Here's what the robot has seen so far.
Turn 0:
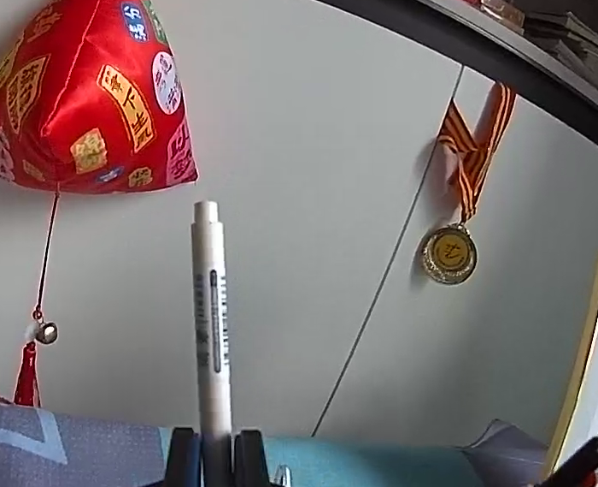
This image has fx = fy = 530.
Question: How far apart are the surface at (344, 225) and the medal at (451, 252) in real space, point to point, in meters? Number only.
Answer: 0.128

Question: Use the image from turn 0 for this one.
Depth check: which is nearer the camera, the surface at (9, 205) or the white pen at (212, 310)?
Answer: white pen at (212, 310)

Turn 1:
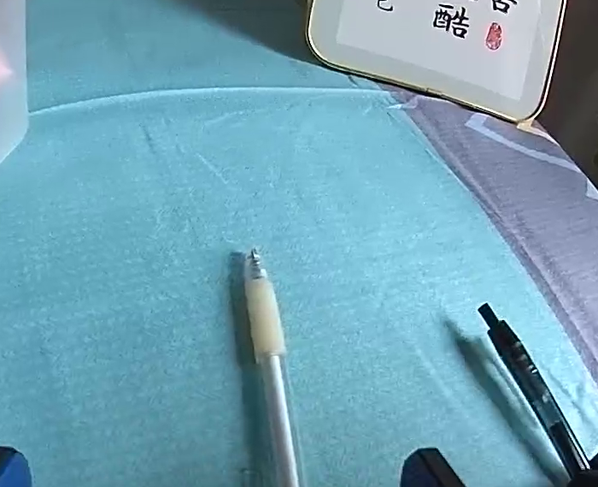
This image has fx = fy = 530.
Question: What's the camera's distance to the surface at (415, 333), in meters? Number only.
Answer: 0.203

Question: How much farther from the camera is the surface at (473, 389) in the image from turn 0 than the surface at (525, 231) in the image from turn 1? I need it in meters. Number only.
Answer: 0.399

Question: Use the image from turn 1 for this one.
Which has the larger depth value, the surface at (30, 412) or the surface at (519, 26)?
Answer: surface at (519, 26)

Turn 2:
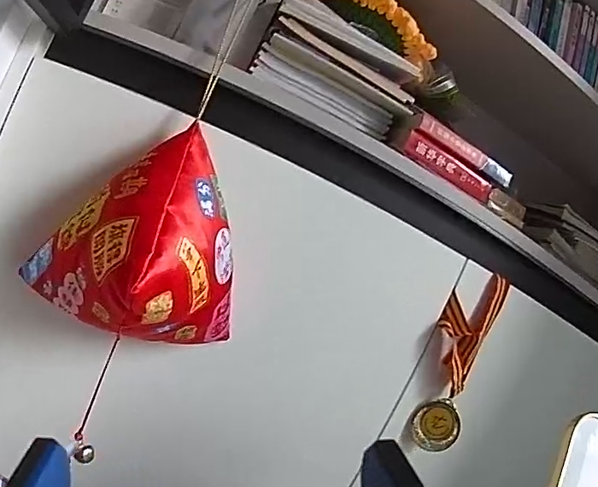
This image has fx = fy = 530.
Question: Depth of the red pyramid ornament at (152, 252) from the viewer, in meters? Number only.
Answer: 0.347

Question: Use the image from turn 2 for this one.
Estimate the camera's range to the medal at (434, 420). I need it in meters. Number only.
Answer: 0.603

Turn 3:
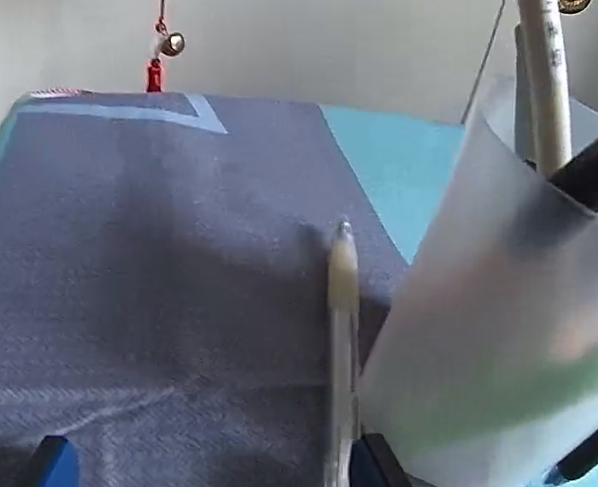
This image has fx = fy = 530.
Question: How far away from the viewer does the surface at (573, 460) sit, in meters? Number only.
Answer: 0.125

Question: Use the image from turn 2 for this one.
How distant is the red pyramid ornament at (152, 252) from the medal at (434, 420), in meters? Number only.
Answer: 0.426

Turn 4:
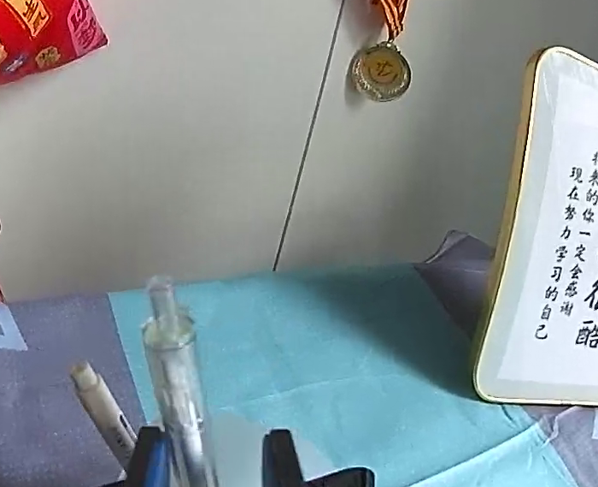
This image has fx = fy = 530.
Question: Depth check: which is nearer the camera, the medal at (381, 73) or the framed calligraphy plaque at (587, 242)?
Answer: framed calligraphy plaque

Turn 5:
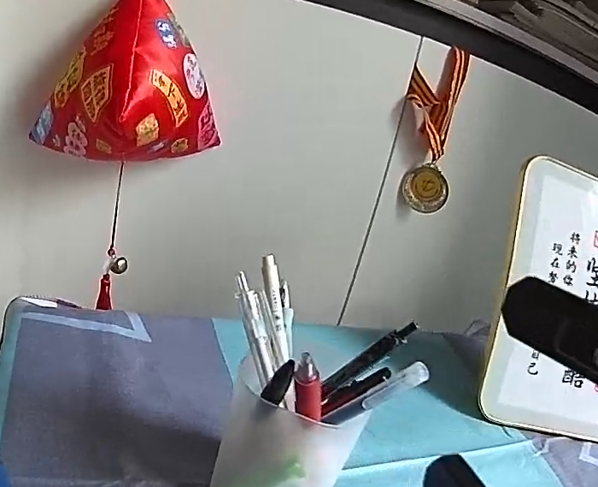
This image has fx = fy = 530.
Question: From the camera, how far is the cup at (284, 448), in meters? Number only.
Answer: 0.236

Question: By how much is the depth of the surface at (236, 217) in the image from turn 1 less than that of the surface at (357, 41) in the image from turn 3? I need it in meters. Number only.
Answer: 0.278

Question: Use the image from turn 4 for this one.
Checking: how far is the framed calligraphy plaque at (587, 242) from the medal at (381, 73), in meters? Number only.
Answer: 0.300

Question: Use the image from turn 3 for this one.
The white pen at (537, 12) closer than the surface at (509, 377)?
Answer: Yep

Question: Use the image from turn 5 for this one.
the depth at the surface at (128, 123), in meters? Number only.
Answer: 0.411

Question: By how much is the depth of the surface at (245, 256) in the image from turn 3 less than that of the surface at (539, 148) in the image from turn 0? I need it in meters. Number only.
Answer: 0.379

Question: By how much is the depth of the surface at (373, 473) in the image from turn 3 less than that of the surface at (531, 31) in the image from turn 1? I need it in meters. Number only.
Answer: 0.252

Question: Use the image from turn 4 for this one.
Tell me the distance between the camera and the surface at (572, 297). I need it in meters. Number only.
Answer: 0.334

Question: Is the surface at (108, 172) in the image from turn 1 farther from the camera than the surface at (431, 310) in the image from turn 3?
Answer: Yep

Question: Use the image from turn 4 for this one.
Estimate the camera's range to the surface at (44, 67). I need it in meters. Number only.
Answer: 0.366

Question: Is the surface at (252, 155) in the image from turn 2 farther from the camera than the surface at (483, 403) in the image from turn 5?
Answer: Yep

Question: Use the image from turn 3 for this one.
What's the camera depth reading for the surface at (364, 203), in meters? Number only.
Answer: 0.235

